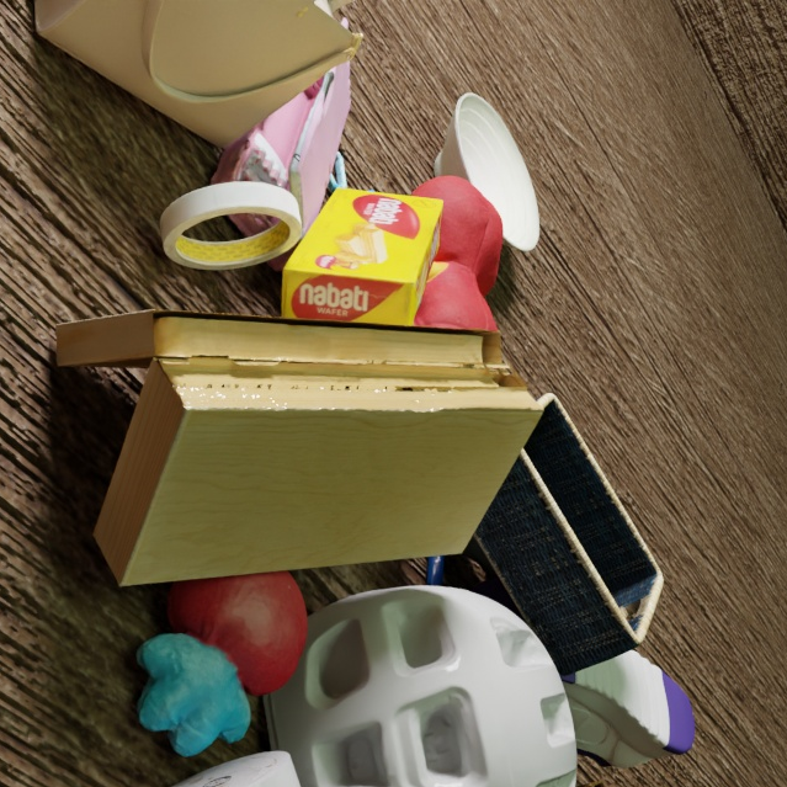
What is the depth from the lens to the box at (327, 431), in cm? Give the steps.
Opposite edges: (118, 453), (539, 413)
Physical span parallel to the image plane ≈ 25.1 cm
Span in pixels = √((539 - 118)² + (453 - 413)²) = 423 px
Focal length ≈ 1130 px
Distance from the camera = focal length × physical span / span in pixels = 1130 × 25.1 / 423 = 67.1 cm
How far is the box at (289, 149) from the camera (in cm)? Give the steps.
Opposite edges: (210, 185), (350, 81)
Physical span parallel to the image plane ≈ 13.9 cm
Span in pixels = √((350 - 210)² + (185 - 81)²) = 174 px
Distance from the camera = focal length × physical span / span in pixels = 1130 × 13.9 / 174 = 90.3 cm
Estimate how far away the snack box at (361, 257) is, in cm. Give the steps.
Opposite edges: (286, 261), (433, 261)
Physical span parallel to the image plane ≈ 11.2 cm
Span in pixels = 433 - 286 = 147 px
Distance from the camera = focal length × physical span / span in pixels = 1130 × 11.2 / 147 = 86.1 cm
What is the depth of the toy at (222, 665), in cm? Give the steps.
Opposite edges: (197, 580), (197, 754)
Physical span parallel to the image plane ≈ 10.2 cm
Span in pixels = 754 - 580 = 174 px
Distance from the camera = focal length × physical span / span in pixels = 1130 × 10.2 / 174 = 66.2 cm
